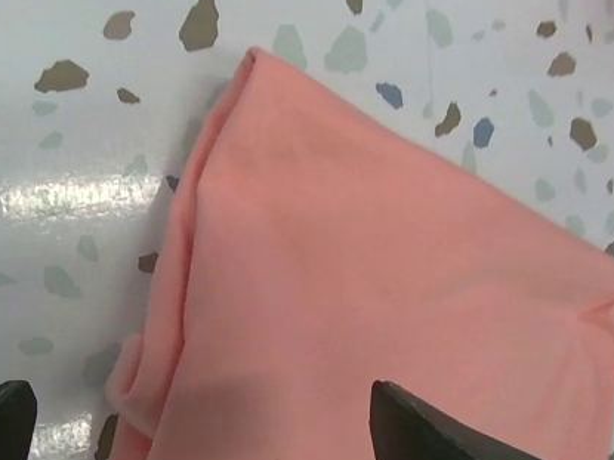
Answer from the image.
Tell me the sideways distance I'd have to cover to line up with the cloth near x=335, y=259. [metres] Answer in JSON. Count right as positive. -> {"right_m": 0.051}
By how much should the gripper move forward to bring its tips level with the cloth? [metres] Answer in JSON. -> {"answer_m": 0.088}
